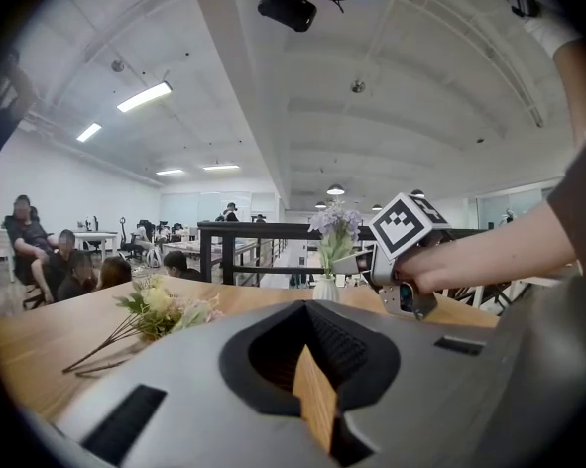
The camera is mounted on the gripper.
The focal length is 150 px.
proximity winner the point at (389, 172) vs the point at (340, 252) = The point at (340, 252)
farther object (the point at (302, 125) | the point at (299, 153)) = The point at (299, 153)
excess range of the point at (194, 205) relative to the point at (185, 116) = 2.03 meters
